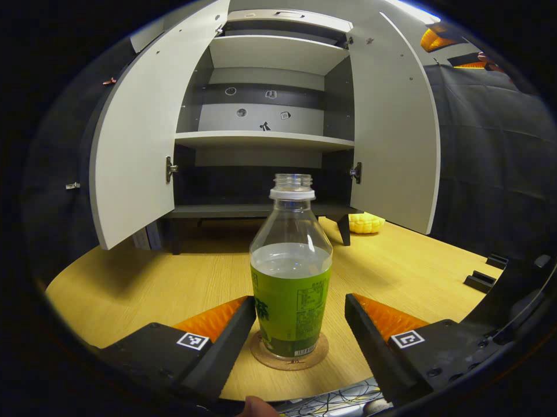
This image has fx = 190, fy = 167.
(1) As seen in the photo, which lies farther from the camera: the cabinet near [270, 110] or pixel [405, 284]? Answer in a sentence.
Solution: Of the pair the cabinet near [270, 110] and pixel [405, 284], the one farther out is the cabinet near [270, 110].
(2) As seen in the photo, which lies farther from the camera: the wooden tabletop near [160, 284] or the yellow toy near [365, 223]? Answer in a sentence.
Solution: Of the pair the wooden tabletop near [160, 284] and the yellow toy near [365, 223], the one farther out is the yellow toy.
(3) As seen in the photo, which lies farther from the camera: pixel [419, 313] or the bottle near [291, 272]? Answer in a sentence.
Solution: Of the pair pixel [419, 313] and the bottle near [291, 272], the one farther out is pixel [419, 313].
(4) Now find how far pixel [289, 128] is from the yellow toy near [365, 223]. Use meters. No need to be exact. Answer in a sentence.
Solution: The distance separating the yellow toy near [365, 223] and pixel [289, 128] is roughly 0.50 m.
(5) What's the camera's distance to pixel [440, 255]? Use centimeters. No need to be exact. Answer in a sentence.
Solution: The distance from the camera to pixel [440, 255] is 40 cm.
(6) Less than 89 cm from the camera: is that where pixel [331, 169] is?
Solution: Yes.
